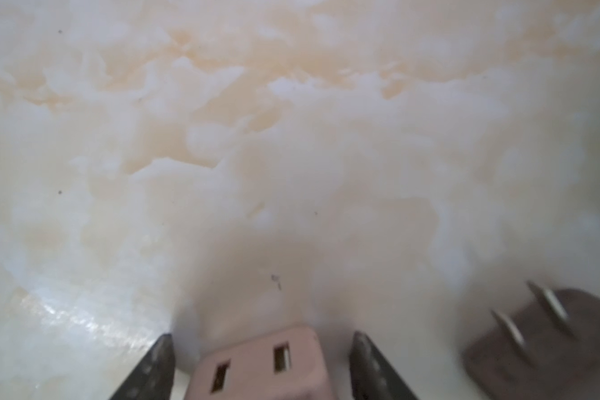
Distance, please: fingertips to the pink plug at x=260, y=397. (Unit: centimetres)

2.8 cm away.

